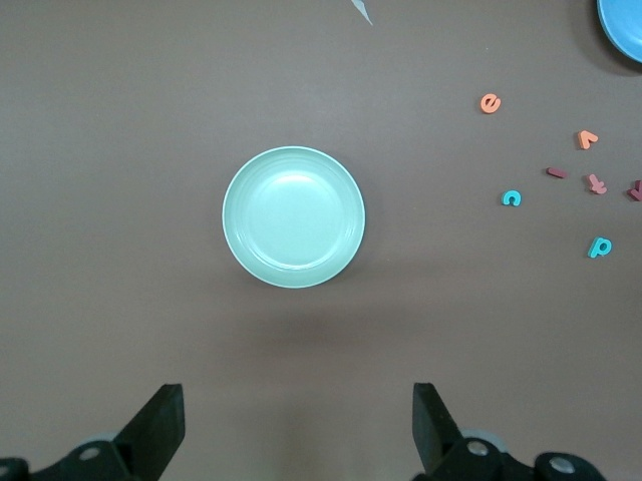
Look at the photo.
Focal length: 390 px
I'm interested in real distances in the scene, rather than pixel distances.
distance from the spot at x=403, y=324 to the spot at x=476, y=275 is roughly 13cm
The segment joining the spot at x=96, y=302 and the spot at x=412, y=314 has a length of 48cm.
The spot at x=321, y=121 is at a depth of 54cm.
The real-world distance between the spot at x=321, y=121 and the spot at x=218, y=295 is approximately 29cm.
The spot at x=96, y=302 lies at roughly 58cm from the camera.
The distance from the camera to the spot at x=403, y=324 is 59cm.
